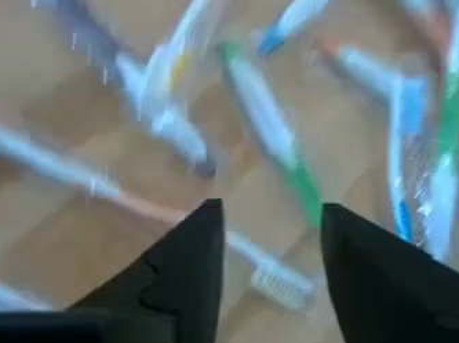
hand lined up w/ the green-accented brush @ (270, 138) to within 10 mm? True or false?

False.

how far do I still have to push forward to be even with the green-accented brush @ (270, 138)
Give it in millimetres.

Approx. 116 mm.

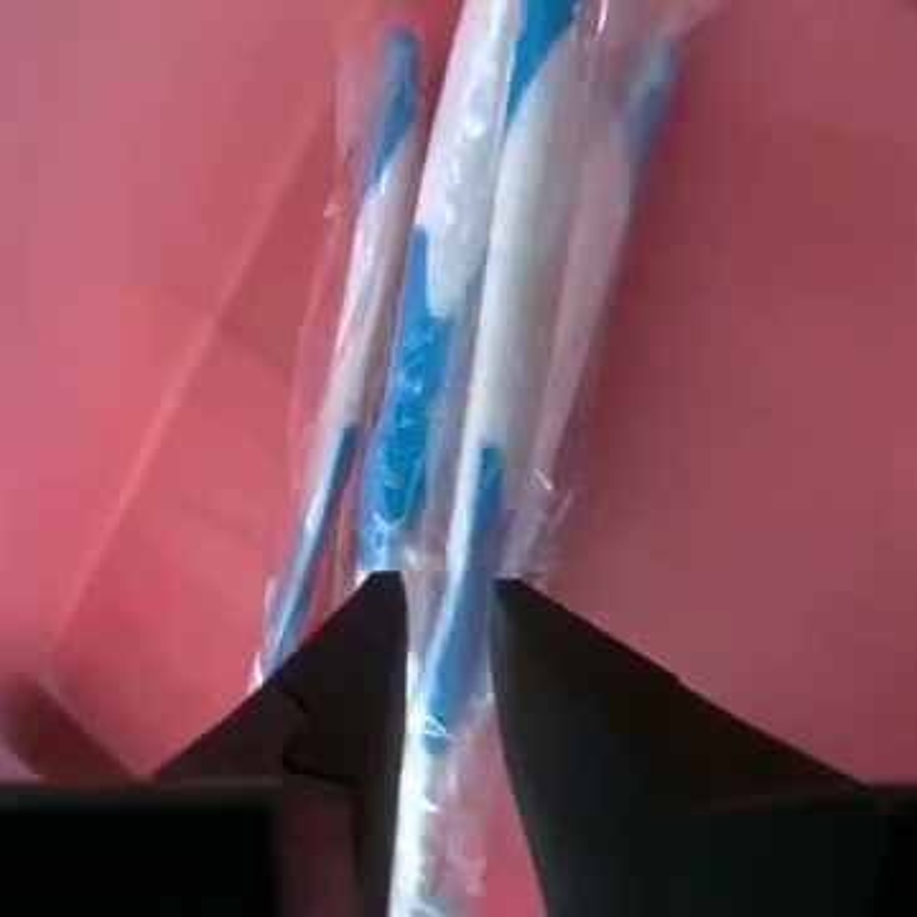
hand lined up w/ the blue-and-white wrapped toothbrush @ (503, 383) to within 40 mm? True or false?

True.

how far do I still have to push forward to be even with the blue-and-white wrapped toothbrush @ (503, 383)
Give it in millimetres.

Approx. 16 mm.

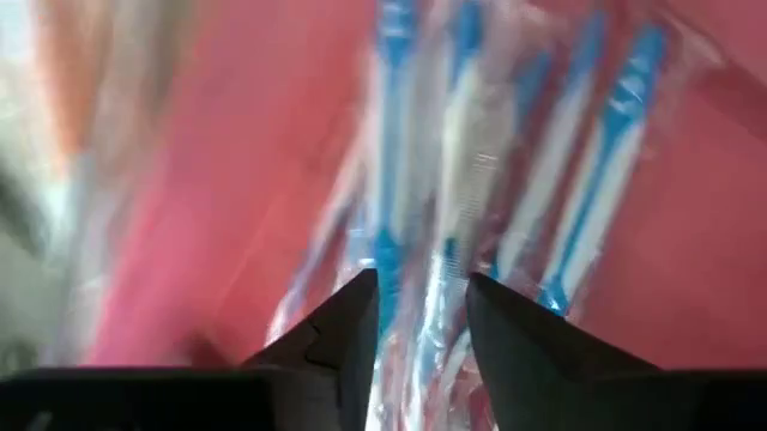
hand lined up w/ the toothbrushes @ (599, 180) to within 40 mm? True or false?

False.

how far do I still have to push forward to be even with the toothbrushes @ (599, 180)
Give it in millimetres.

Approx. 14 mm.

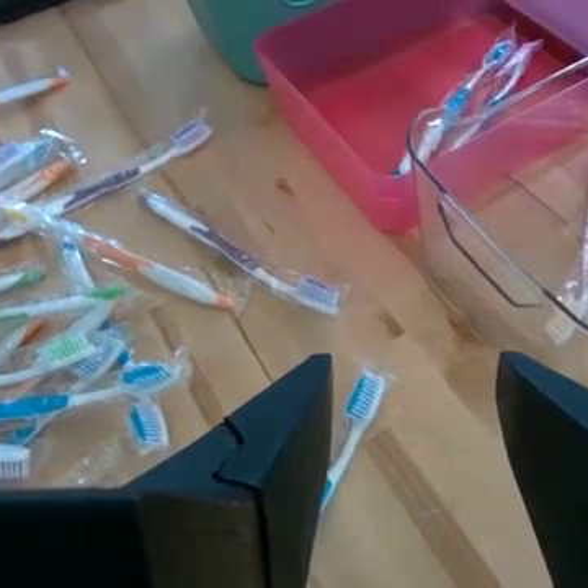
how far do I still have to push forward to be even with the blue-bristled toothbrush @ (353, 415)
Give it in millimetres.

Approx. 162 mm.

